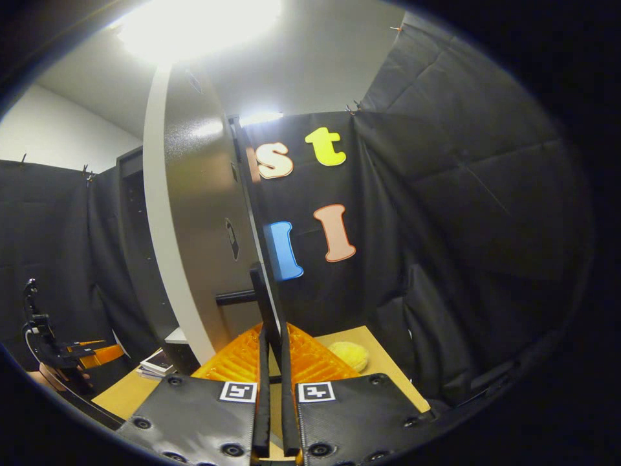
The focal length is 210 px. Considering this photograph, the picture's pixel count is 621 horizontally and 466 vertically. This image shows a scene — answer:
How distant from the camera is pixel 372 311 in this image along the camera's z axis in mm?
1095

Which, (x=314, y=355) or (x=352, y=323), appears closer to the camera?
(x=314, y=355)

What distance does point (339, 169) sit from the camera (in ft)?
3.785

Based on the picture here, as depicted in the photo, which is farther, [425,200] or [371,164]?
[371,164]

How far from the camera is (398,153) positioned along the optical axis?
33.80 inches

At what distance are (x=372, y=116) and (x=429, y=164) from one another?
0.553m

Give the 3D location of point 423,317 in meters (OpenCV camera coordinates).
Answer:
(0.597, 0.468, 0.862)

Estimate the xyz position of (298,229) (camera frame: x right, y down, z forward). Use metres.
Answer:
(-0.060, -0.020, 1.049)

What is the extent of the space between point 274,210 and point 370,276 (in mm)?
677

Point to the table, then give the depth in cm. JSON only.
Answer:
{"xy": [383, 369], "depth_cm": 54.0}

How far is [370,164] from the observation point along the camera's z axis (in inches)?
45.98

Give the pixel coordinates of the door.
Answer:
(202,226)

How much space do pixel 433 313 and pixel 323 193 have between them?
909 mm

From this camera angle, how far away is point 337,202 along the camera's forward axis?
1126 millimetres

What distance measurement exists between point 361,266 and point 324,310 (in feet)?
1.113

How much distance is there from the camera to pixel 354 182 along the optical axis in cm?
117.0

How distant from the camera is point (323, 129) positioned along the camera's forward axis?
3.808 ft

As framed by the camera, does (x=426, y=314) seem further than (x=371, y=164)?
No

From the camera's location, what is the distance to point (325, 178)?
1.121 metres
